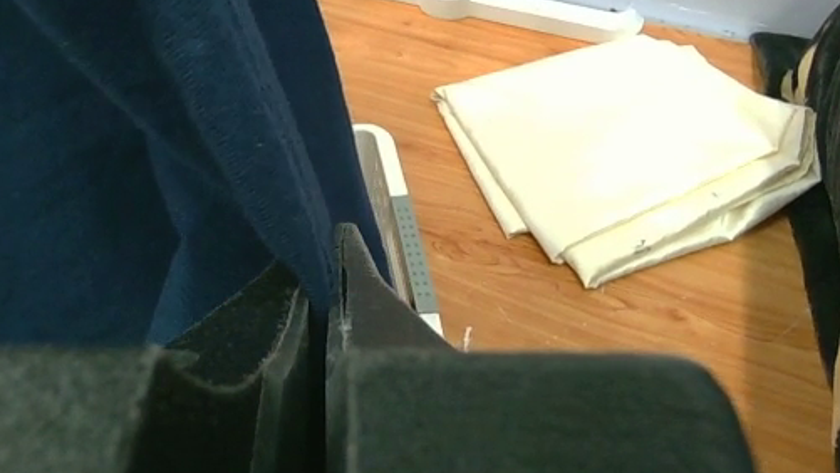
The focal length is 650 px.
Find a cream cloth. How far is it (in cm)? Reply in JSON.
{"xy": [621, 150], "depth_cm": 49.2}
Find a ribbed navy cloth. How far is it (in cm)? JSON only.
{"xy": [99, 124], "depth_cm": 19.1}
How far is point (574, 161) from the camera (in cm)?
48.5
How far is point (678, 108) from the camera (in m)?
0.52
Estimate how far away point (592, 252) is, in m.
0.43
